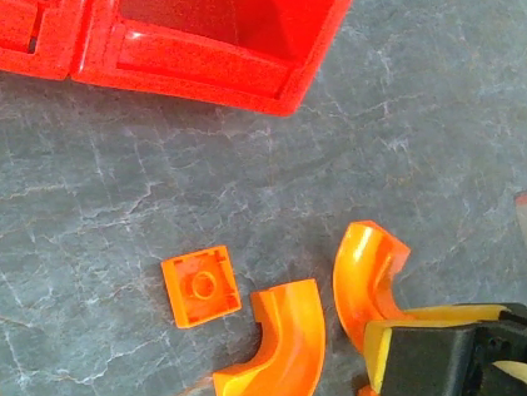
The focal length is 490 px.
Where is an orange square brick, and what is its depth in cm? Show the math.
Position in the image: (200, 281)
Endpoints: (192, 253), (210, 319)
Span in pixels = sqrt((210 - 192)^2 + (319 - 253)^2) = 68 px
Real span ≈ 3.1 cm
Distance from the camera = focal length * real span / span in pixels = 490 * 3.1 / 68 = 22.3 cm
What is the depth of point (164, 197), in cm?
24.2
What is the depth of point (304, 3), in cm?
24.9
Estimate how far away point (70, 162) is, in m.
0.218
